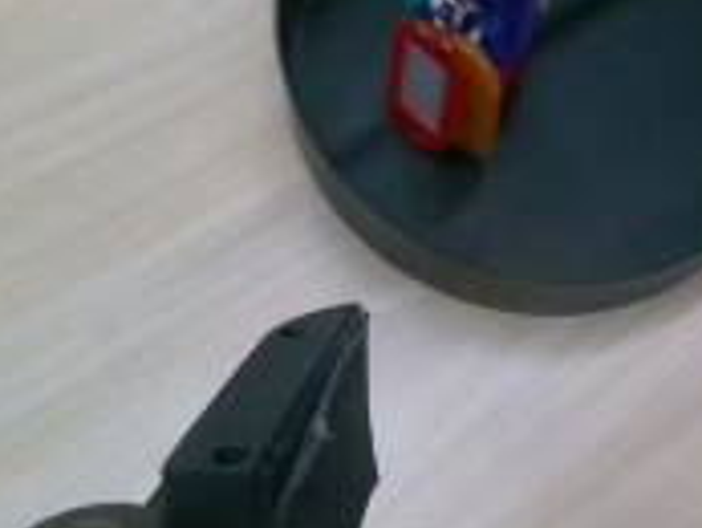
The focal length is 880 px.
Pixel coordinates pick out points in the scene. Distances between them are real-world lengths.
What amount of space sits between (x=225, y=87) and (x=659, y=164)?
0.128 metres

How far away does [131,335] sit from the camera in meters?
0.241

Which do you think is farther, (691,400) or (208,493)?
(691,400)

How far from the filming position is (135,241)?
0.820 ft

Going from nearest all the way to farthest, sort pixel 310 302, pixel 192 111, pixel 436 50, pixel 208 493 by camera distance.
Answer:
pixel 208 493 < pixel 436 50 < pixel 310 302 < pixel 192 111

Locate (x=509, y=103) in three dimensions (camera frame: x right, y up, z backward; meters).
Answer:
(0.047, 0.048, -0.260)

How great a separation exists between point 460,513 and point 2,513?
11.1cm

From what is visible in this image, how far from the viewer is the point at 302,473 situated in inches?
3.08

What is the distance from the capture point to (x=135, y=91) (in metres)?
0.266

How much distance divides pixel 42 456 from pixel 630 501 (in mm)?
149

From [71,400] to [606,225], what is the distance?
15.0 centimetres

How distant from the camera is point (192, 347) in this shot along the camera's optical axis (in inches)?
9.41

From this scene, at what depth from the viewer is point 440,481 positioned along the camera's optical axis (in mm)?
224

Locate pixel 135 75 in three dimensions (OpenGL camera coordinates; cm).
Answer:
(-5.9, 5.3, -26.8)

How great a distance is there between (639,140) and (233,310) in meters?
0.127

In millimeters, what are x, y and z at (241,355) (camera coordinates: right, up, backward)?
(-27, -24, -237)

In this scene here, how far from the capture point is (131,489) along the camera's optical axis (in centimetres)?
22.7

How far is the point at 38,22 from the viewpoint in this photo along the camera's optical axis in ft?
0.903

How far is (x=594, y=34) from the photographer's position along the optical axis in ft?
0.875

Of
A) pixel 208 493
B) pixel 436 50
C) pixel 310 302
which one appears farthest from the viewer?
pixel 310 302

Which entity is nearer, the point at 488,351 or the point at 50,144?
the point at 488,351
